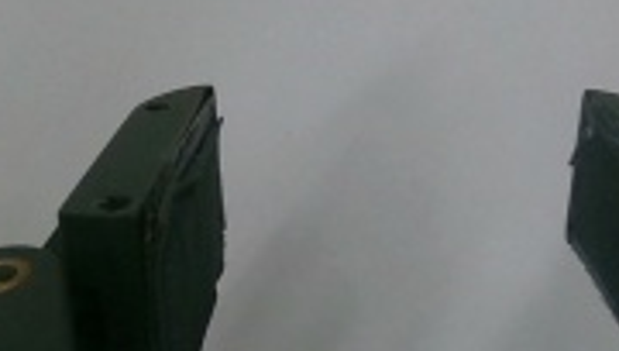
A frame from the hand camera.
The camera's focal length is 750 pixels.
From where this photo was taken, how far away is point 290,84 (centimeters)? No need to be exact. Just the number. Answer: 16
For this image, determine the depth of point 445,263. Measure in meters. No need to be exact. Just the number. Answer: 0.15
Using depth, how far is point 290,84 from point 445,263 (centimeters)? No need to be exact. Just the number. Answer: 5
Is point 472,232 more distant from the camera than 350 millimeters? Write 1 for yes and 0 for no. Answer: 0
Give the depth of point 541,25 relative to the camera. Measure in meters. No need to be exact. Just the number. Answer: 0.16
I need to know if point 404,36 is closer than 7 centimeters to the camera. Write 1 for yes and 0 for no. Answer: 0
